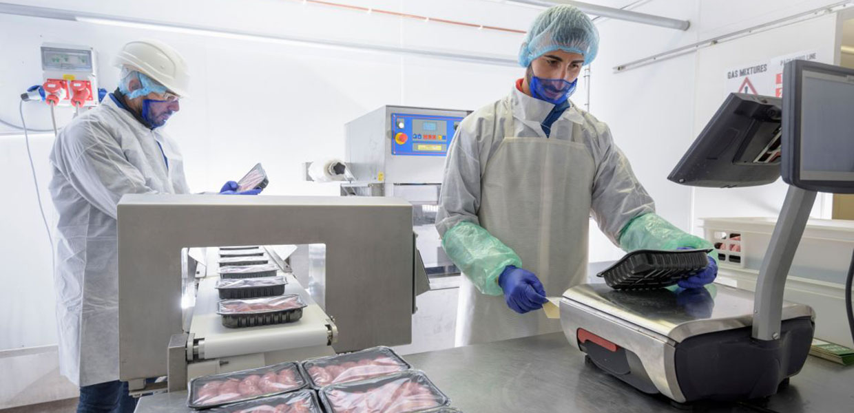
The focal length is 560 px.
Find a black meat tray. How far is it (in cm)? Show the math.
Pixel: (654, 268)
Endpoints: (598, 276), (708, 259)
Size in pixels = √((708 − 598)² + (276 − 259)²) = 111 px
Real size ≈ 21.2 cm
Depth = focal length × real size ÷ size in pixels = 560 × 21.2 ÷ 111 = 107.0 cm
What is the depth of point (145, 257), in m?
0.971
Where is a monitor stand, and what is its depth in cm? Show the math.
Pixel: (779, 262)
Endpoints: (758, 339), (799, 188)
Size in pixels = √((799 − 758)² + (339 − 188)²) = 156 px
Real size ≈ 26.0 cm
Depth = focal length × real size ÷ size in pixels = 560 × 26.0 ÷ 156 = 93.3 cm
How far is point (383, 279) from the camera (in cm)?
116.4
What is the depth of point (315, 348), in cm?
104.4
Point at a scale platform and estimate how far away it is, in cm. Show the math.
Pixel: (685, 341)
Endpoints: (562, 321), (806, 356)
Size in pixels = √((806 − 562)² + (356 − 321)²) = 246 px
Real size ≈ 42.4 cm
Depth = focal length × real size ÷ size in pixels = 560 × 42.4 ÷ 246 = 96.5 cm
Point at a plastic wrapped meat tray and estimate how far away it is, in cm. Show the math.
Pixel: (244, 385)
Endpoints: (187, 395), (301, 374)
Size in pixels = √((301 − 187)² + (395 − 374)²) = 116 px
Real size ≈ 18.1 cm
Depth = focal length × real size ÷ size in pixels = 560 × 18.1 ÷ 116 = 87.4 cm
